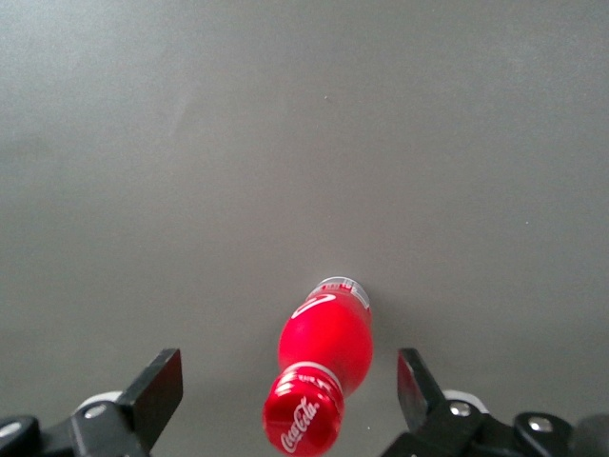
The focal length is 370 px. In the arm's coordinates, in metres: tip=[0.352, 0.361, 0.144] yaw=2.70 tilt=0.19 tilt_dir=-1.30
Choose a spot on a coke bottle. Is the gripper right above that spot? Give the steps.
Coke bottle: pixel (319, 375)
Going straight down, the gripper lands at: (285, 355)
Error right in the image ≈ 0.017 m
Error up in the image ≈ 0.002 m
Image right, in the arm's axes = (cos(yaw), sin(yaw)) = (cos(2.70), sin(2.70)) = (-0.904, 0.427)
Image up, in the arm's axes = (-sin(yaw), cos(yaw)) = (-0.427, -0.904)
Move = error right × image right + error up × image up = 0.017 × (-0.904, 0.427) + 0.002 × (-0.427, -0.904) = (-0.016, 0.005) m
Goal = tip + move = (0.352, 0.361) + (-0.016, 0.005) = (0.336, 0.366) m
Distance to move = √((-0.016)² + 0.005²) = 0.017 m
Lined up (within 0.02 m)? 0.017 < 0.02, so yes
